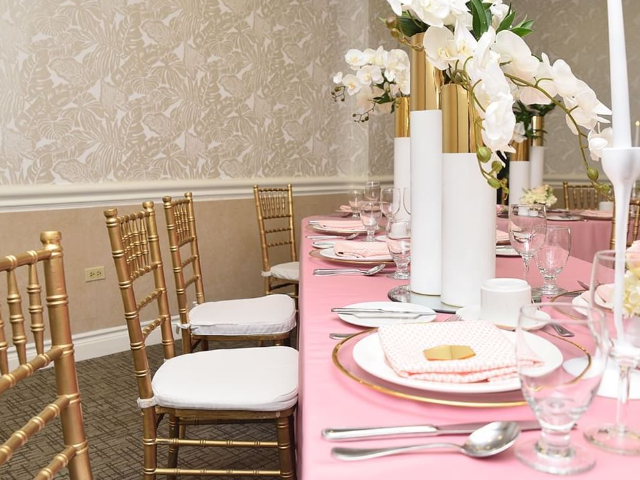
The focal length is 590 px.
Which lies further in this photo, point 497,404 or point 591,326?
point 497,404

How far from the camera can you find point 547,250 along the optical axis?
1.28 metres

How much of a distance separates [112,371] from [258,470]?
1759 mm

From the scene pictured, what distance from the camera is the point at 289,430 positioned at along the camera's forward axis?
152 centimetres

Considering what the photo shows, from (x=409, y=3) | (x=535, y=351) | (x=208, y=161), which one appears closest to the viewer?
(x=535, y=351)

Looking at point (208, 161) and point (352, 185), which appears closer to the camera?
point (208, 161)

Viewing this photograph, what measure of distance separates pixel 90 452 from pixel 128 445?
0.44 ft

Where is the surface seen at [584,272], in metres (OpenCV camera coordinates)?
(0.71, 0.09, 1.60)

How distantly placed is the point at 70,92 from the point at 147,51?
54cm

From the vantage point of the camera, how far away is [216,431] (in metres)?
2.34

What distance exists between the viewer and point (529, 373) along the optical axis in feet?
1.91

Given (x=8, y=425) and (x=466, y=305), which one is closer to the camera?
(x=466, y=305)

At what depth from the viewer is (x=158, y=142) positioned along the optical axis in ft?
11.5

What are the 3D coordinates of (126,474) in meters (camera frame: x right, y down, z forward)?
(-0.66, 0.80, 2.01)

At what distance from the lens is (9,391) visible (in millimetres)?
2818

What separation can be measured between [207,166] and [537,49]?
3882mm

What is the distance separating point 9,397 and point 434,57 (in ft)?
8.38

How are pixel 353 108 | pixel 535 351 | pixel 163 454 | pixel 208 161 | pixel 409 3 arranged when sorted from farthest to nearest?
pixel 353 108 > pixel 208 161 > pixel 163 454 > pixel 409 3 > pixel 535 351

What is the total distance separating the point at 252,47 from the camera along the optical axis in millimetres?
3975

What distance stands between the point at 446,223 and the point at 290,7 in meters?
3.44

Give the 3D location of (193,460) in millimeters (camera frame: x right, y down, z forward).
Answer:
(-453, 793, 2129)

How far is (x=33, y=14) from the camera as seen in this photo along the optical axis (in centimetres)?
295

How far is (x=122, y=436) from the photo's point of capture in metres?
2.30
